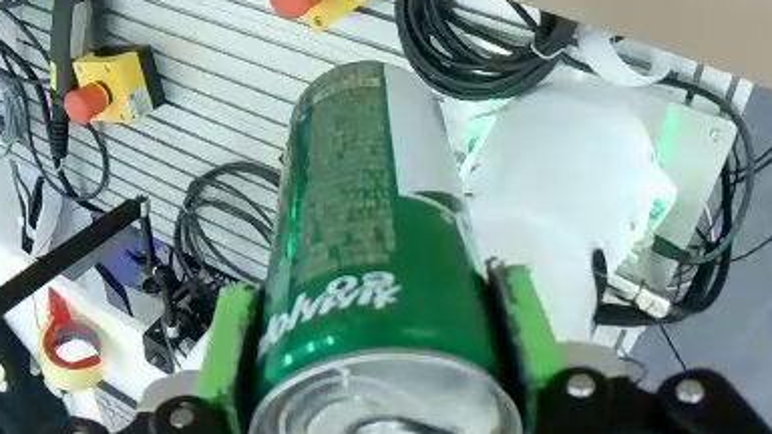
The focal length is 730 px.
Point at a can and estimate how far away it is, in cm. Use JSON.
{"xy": [384, 416], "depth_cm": 11.5}
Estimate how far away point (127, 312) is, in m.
0.960
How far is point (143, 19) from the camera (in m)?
0.772
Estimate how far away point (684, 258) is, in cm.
56.3
